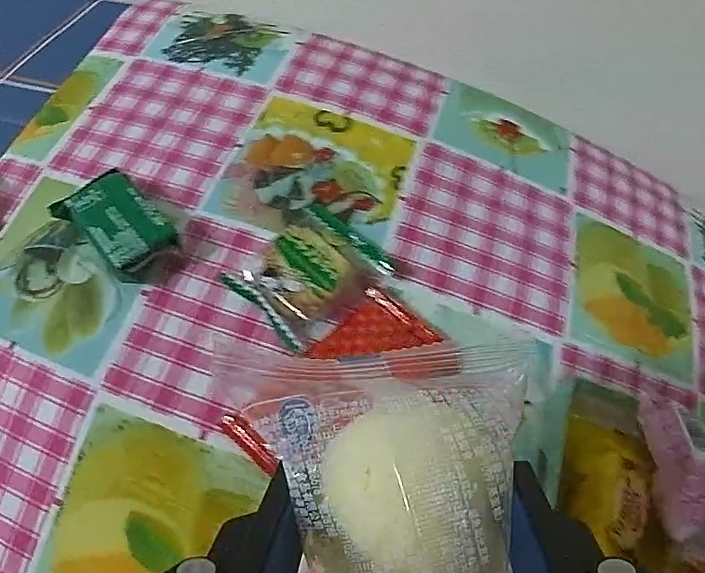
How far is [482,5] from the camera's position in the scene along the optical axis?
0.37 meters

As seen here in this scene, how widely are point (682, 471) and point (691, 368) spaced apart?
148mm

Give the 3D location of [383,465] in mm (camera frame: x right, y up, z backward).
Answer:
(6, -34, -95)

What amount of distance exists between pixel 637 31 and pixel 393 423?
40.7 centimetres

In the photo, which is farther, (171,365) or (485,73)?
(485,73)

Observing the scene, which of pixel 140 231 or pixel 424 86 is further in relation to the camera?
pixel 424 86

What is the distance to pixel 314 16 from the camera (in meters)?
0.41

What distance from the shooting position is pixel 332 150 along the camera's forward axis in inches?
14.11

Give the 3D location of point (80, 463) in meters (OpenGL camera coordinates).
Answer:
(-0.137, -0.083, -0.222)

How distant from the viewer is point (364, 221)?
1.096 ft

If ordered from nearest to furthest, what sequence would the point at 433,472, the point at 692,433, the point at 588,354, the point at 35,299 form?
the point at 433,472
the point at 692,433
the point at 35,299
the point at 588,354

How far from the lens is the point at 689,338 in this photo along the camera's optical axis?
33.7cm

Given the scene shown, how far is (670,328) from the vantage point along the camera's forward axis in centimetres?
33.8

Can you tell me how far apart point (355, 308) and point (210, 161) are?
146 mm

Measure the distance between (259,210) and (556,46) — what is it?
0.28 meters

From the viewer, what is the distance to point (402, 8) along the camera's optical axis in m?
0.39

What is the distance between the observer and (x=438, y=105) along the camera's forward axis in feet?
1.31
